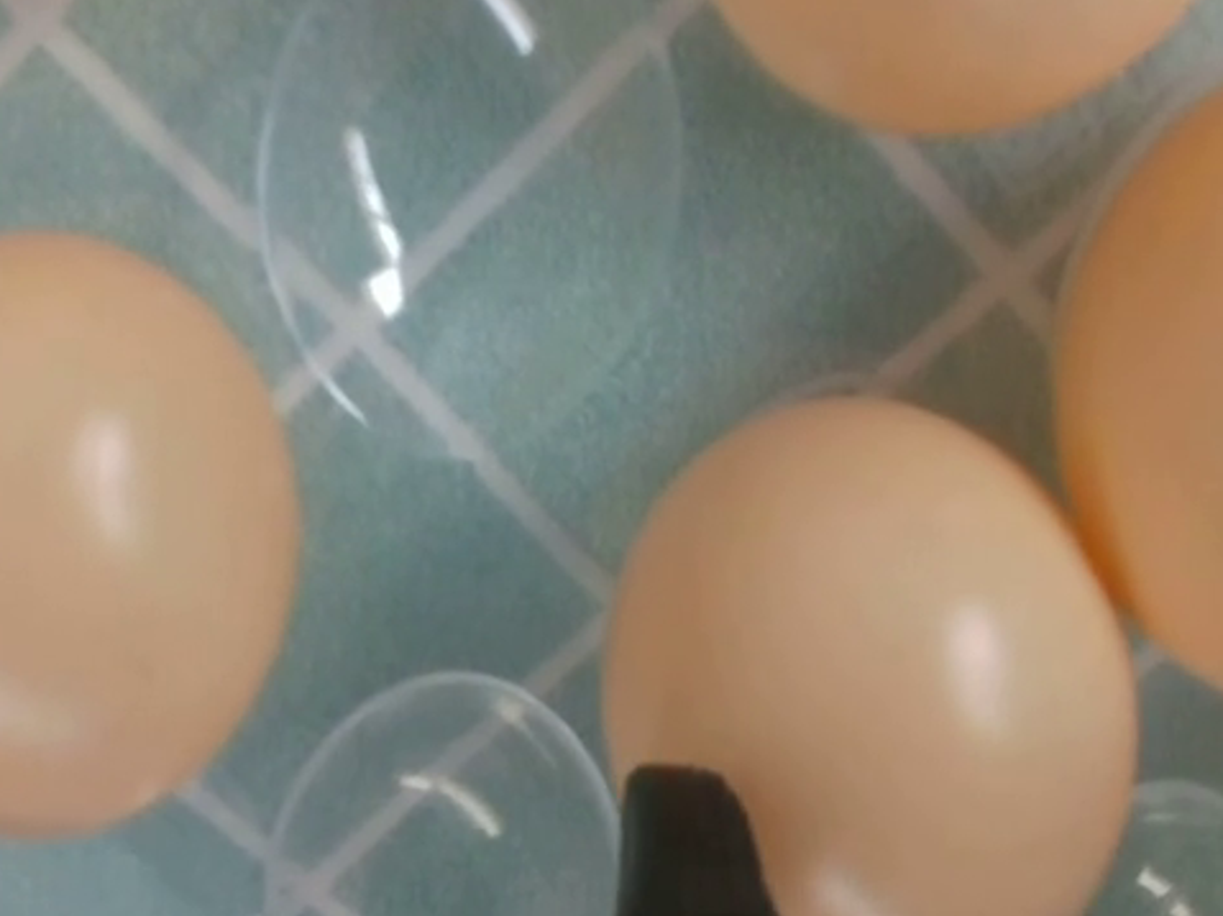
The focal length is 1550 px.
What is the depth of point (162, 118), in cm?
14.8
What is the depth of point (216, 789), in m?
0.174
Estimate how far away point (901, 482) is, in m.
0.124
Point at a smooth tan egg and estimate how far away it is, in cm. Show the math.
Position in the image: (34, 502)
Edge pixels: (30, 234), (30, 832)
Size in pixels = 832 - 234 = 598 px
Real size ≈ 4.8 cm
Depth = focal length × real size / size in pixels = 1550 × 4.8 / 598 = 12.4 cm
